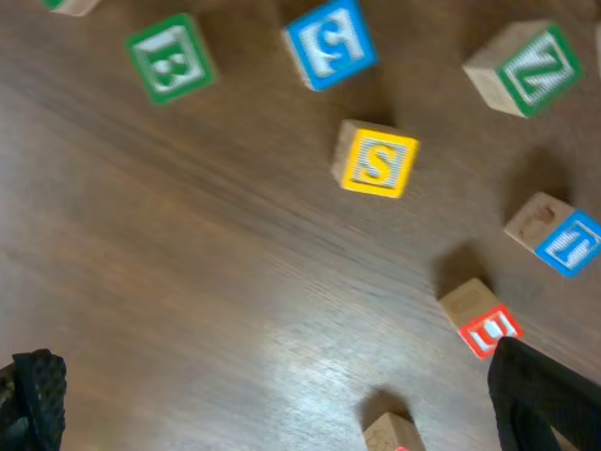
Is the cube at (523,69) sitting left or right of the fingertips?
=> right
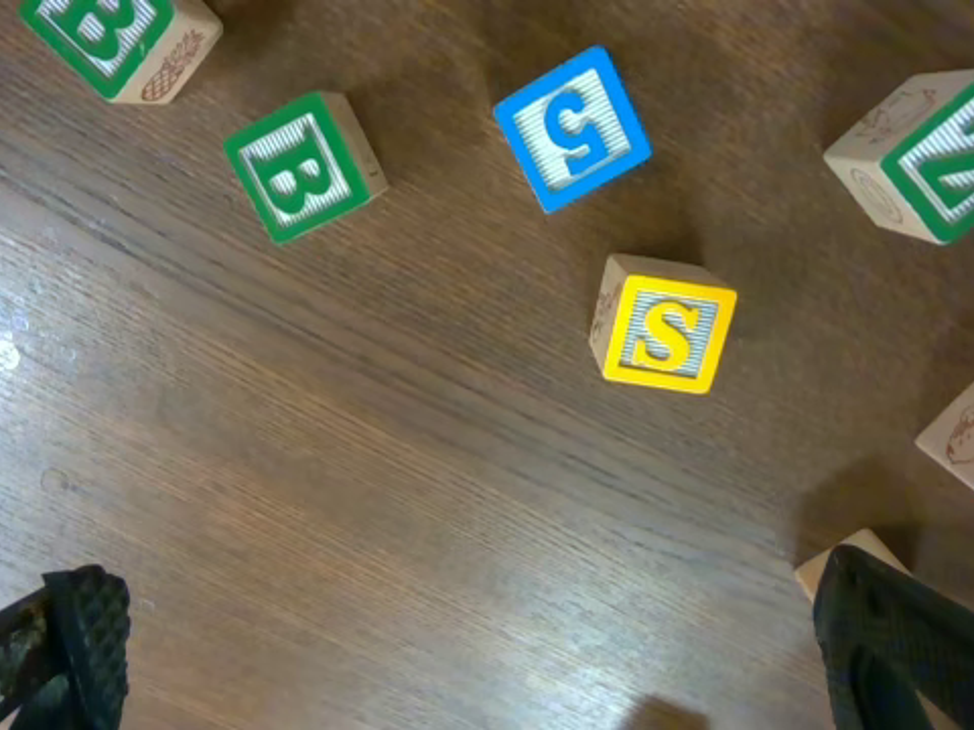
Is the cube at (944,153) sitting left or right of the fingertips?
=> right
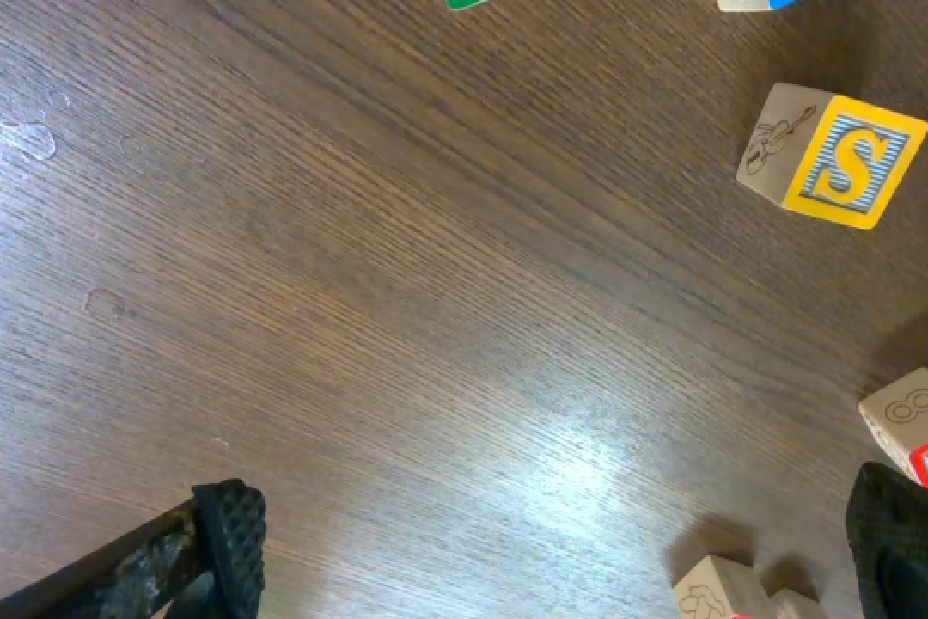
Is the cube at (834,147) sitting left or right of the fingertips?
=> right
